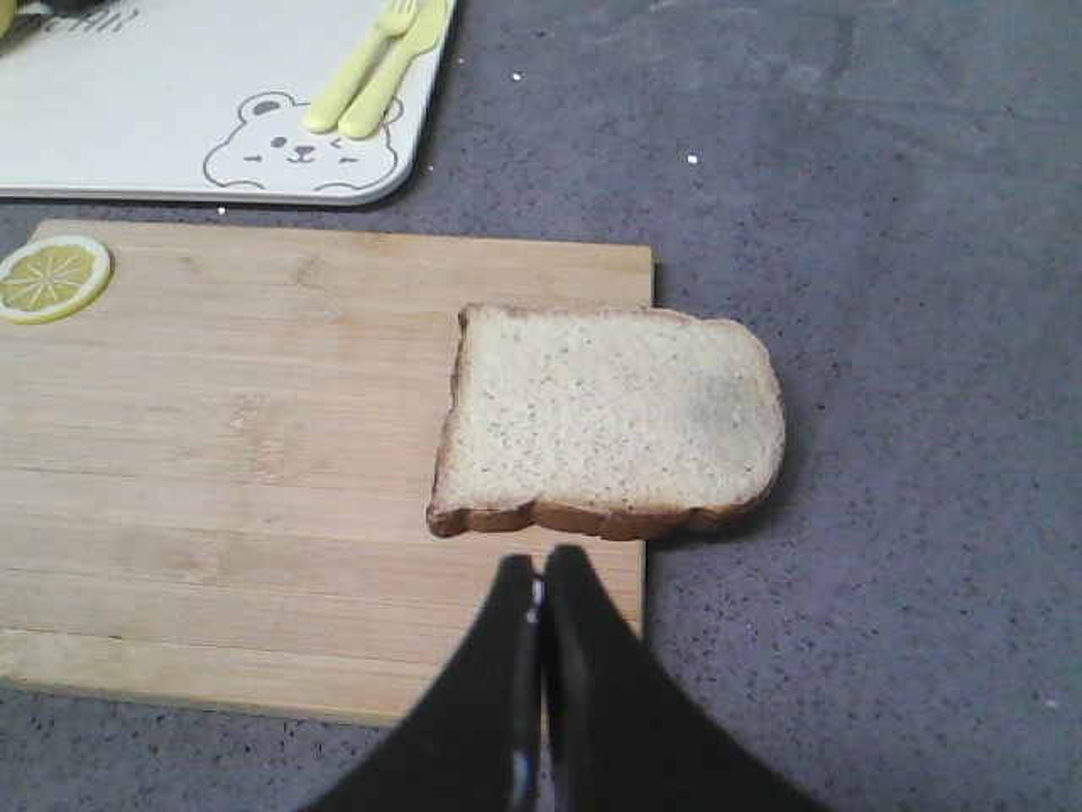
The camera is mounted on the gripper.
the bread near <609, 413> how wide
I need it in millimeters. 137 mm
